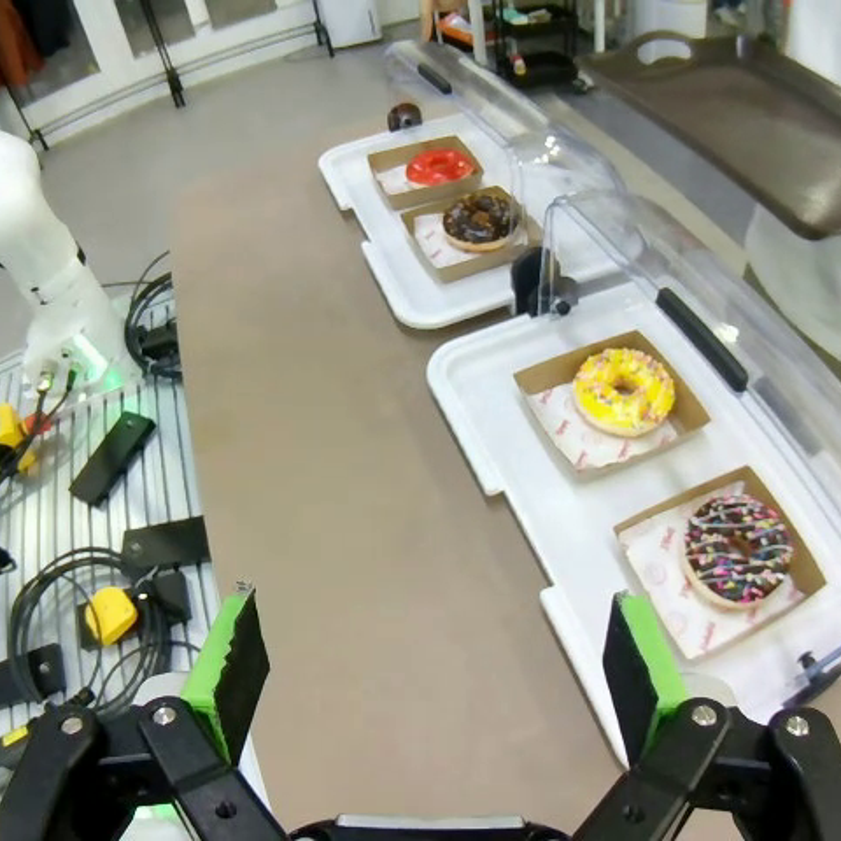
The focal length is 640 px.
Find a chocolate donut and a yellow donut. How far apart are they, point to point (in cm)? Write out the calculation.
Chocolate donut: at (480, 223), depth ≈ 75.2 cm
Yellow donut: at (624, 389), depth ≈ 57.2 cm
Gap in the image plane ≈ 24.6 cm
Depth gap = 75.2 - 57.2 = 18.0 cm
Straight-line distance = sqrt(gap in the image plane^2 + depth gap^2) = sqrt(24.6^2 + 18.0^2) = 30.5 cm
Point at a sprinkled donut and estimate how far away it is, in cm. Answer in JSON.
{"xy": [738, 542], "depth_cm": 45.0}
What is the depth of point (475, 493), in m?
0.565
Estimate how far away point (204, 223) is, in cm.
91.4
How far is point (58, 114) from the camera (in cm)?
331.9
